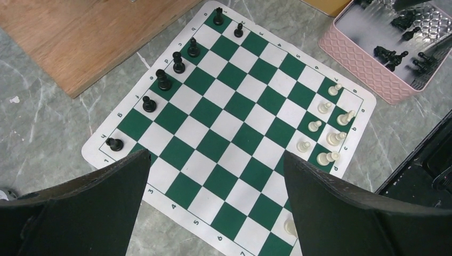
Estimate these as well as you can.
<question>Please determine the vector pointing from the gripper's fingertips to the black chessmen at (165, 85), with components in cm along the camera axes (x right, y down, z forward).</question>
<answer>(-8.3, -8.3, 19.3)</answer>
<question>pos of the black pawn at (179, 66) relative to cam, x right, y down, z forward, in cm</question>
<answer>(-7.0, -9.6, 35.2)</answer>
